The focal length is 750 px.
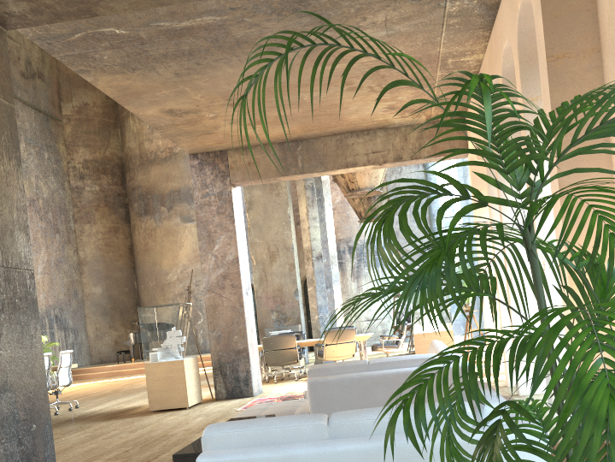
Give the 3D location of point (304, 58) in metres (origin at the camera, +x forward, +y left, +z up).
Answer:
(2.08, 0.01, 0.45)

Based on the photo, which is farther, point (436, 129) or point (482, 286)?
point (436, 129)

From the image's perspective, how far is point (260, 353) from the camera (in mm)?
14349

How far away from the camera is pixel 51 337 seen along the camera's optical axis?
77.1 ft

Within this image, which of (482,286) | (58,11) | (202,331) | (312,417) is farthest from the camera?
(202,331)

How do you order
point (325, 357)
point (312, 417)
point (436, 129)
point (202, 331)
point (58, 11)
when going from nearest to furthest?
1. point (312, 417)
2. point (58, 11)
3. point (436, 129)
4. point (325, 357)
5. point (202, 331)

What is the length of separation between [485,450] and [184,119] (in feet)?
28.7

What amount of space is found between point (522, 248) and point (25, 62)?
20.7 metres

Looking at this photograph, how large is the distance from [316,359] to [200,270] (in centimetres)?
905

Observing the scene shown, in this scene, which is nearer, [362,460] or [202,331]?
[362,460]

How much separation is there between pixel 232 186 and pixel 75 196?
16.3 meters

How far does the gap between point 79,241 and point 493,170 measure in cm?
1990

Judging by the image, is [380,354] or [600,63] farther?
[380,354]

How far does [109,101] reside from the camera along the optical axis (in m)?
28.2

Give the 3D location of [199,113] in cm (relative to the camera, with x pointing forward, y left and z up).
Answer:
(987, 137, 146)

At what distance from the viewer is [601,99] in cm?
177

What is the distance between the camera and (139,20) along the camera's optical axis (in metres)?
6.92

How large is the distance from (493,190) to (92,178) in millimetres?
20238

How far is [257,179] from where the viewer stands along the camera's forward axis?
1182cm

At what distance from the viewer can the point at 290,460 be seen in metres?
2.79

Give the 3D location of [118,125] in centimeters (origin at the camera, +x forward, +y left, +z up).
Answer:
(2836, 688, 376)

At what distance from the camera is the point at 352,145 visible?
11677 millimetres

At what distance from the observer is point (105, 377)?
74.8ft
